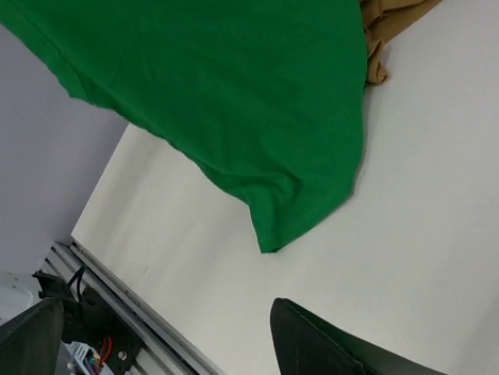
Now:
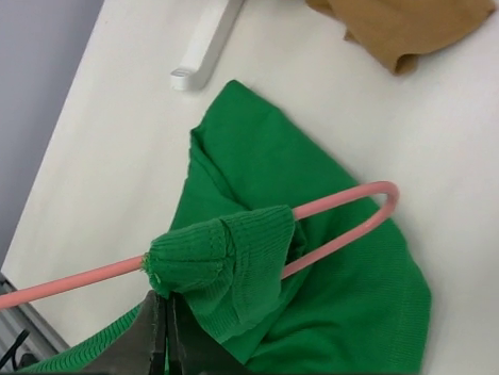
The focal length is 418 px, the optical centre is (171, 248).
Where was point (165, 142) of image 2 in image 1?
hidden
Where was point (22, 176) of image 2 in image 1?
[94, 167]
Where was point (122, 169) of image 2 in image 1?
[170, 163]
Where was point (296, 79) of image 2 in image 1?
hidden
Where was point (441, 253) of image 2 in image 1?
[346, 208]
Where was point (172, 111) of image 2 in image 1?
hidden
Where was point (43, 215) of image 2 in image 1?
[108, 194]
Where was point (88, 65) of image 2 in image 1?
hidden
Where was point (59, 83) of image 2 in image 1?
hidden
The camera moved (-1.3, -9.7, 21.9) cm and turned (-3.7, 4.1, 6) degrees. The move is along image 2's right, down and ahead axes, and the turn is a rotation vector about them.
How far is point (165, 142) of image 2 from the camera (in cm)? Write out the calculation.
In image 1: hidden, so can't triangulate
Estimated depth ≈ 45.7 cm
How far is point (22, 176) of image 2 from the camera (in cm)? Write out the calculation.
In image 1: (94, 167)
Lens distortion: small
Without the rotation = (94, 167) rotated by (3.7, -4.1, -6) degrees = (52, 147)
Parallax in x = 52 − 22 = 30 px
Pixels from centre = 52 − 171 = -119 px
Depth = (focal length × move right − pixels from centre × move ahead) / parallax = (418 × (-1.3) − (-119) × 21.9) / 30 = (-543.4 − (-2606.1)) / 30 = 2062.7 / 30 = 68.8 cm
